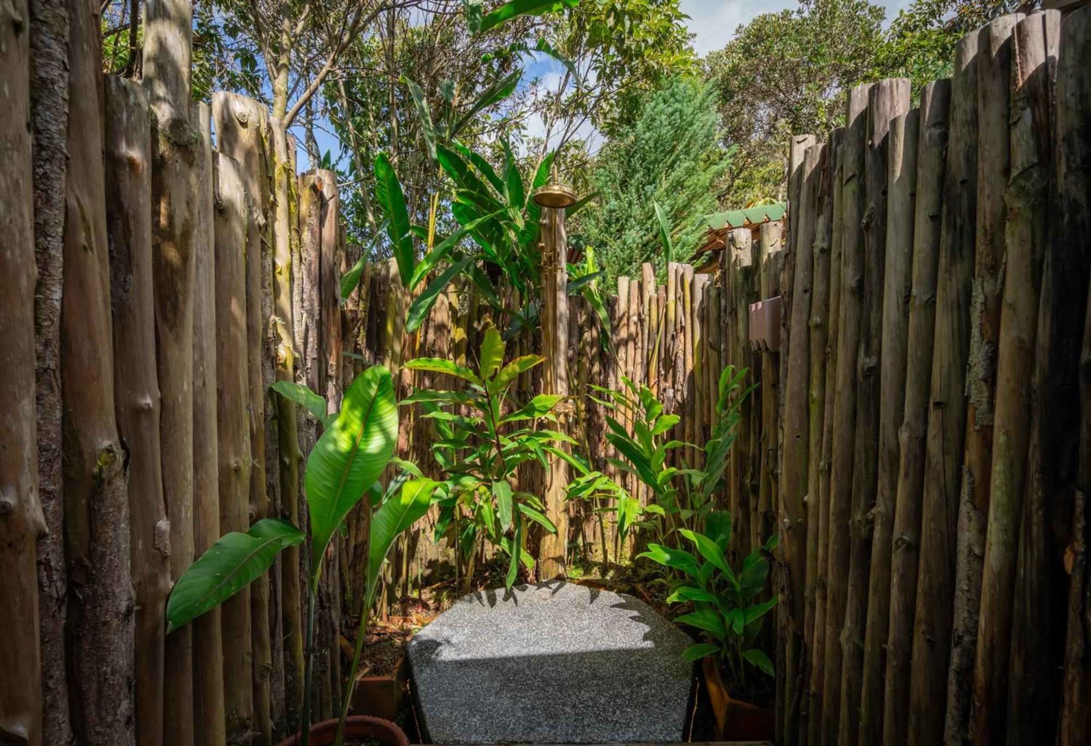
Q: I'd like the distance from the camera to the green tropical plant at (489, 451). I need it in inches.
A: Approximately 120.3 in
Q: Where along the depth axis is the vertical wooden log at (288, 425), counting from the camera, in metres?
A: Approximately 2.090 m
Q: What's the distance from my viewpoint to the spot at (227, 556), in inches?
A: Approximately 61.6 in
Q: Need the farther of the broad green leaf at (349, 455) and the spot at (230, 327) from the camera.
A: The spot at (230, 327)
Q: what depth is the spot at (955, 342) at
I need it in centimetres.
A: Approximately 160.1 cm
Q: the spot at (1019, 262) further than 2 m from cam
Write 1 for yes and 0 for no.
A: 0
